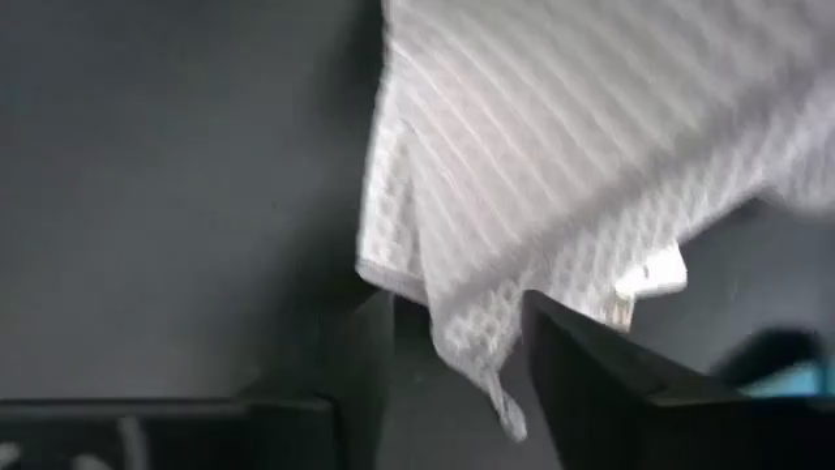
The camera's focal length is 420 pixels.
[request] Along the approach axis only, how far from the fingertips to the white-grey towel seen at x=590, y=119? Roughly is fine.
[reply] Only counting the approach direction, the white-grey towel seen at x=590, y=119 is forward of the fingertip plane by 5 cm.
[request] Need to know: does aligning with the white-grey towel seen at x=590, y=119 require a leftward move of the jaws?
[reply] no
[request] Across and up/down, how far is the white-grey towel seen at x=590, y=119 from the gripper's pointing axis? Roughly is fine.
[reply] Aligning the claw with the white-grey towel seen at x=590, y=119 in the tool frame takes 5 cm right and 4 cm up.
